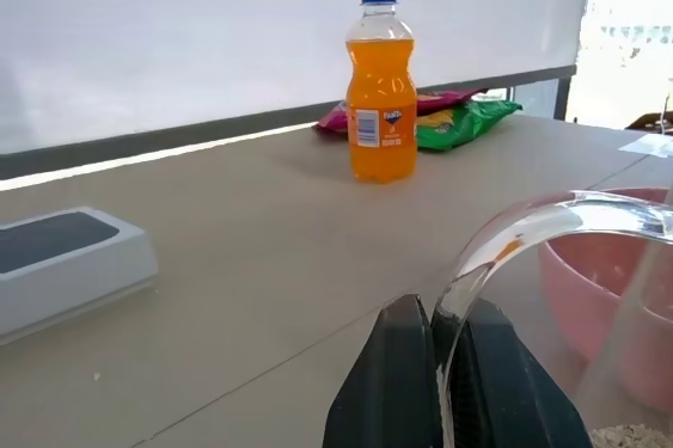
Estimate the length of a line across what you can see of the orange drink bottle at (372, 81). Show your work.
Actual size ≈ 5.5 cm
Edges: (350, 81), (413, 81)
Size in the image = 413 − 350 = 63 px
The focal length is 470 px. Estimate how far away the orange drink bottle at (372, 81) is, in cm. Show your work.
Distance = focal length × actual size / size in the image = 470 × 5.5 / 63 = 41.0 cm
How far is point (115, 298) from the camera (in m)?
0.26
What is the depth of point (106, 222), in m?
0.28
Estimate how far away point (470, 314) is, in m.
0.08
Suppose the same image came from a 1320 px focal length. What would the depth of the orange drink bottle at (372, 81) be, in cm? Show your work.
Distance = focal length × actual size / size in the image = 1320 × 5.5 / 63 = 115.2 cm
